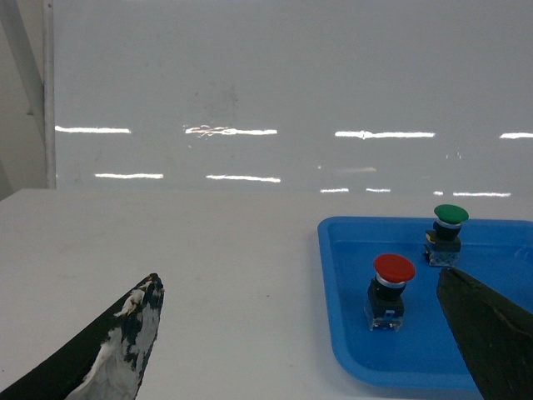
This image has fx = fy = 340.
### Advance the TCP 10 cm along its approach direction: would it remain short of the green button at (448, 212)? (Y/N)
Y

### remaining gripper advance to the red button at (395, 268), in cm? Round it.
About 17 cm

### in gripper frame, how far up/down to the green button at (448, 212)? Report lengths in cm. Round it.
Down: 15 cm

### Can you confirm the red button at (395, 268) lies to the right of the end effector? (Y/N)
Y

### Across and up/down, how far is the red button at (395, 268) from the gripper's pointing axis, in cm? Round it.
Right: 11 cm, down: 14 cm

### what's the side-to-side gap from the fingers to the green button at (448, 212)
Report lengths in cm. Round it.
Right: 21 cm

